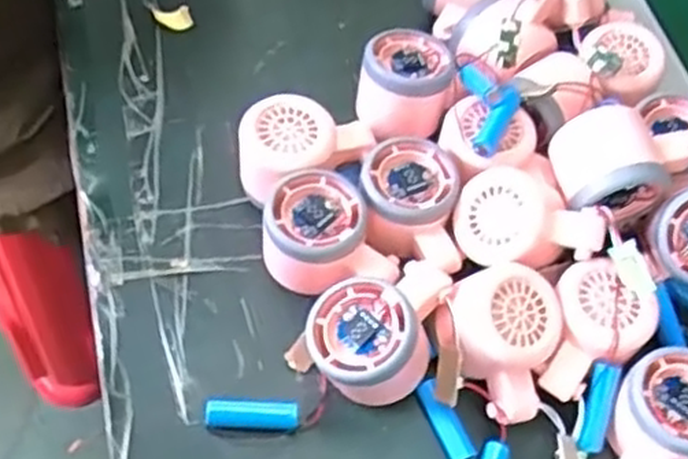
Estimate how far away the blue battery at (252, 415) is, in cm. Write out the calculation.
Edge pixels: (203, 413), (300, 417)
Actual span ≈ 5.3 cm
Apparent span = sqrt((300 - 203)^2 + (417 - 413)^2) = 97 px
Focal length ≈ 810 px
Depth = focal length * actual span / apparent span = 810 * 5.3 / 97 = 44.3 cm
